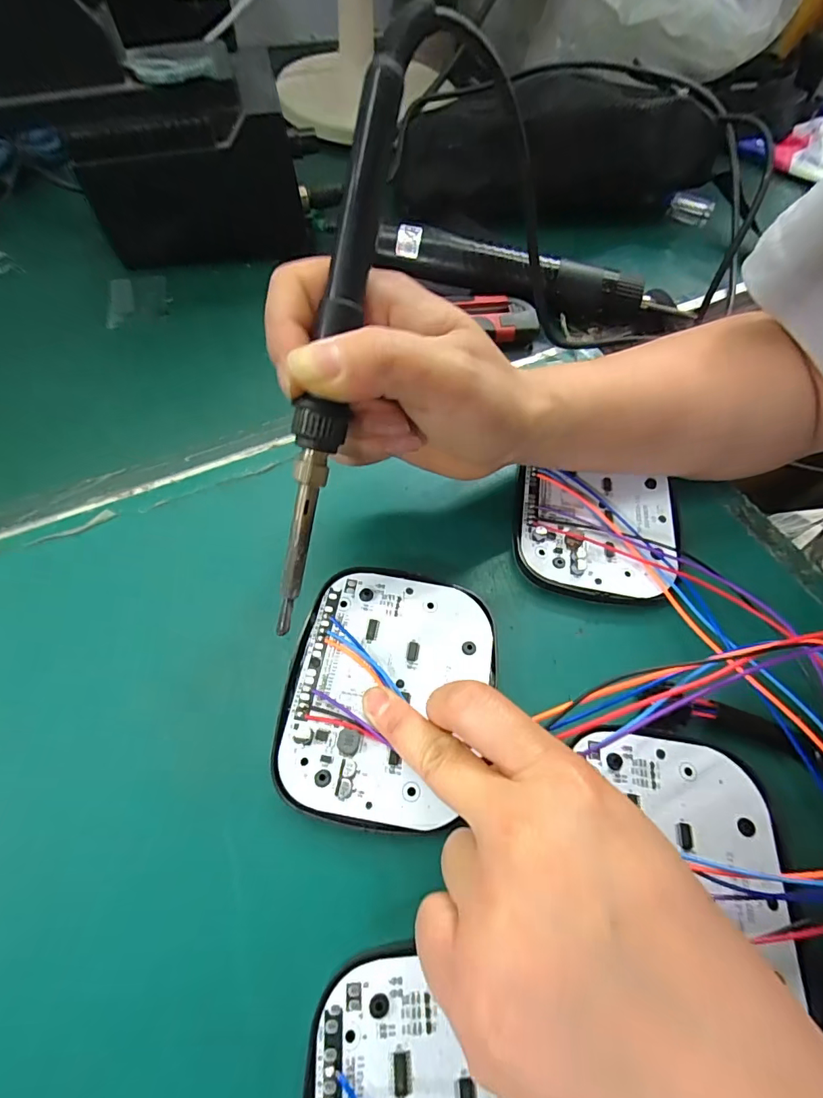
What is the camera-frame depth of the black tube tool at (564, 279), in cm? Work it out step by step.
Edges: (376, 244), (690, 321)
Actual span parallel to the image plane: about 23.2 cm
Span in the image = sqrt((690 - 376)^2 + (321 - 244)^2) = 323 px
Focal length: about 470 px
Distance from the camera = focal length * actual span / span in the image = 470 * 23.2 / 323 = 33.8 cm
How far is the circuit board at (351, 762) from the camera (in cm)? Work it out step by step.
Edges: (418, 577), (356, 826)
Actual span parallel to the image plane: about 11.3 cm
Span in the image = sqrt((418 - 356)^2 + (826 - 577)^2) = 257 px
Distance from the camera = focal length * actual span / span in the image = 470 * 11.3 / 257 = 20.7 cm
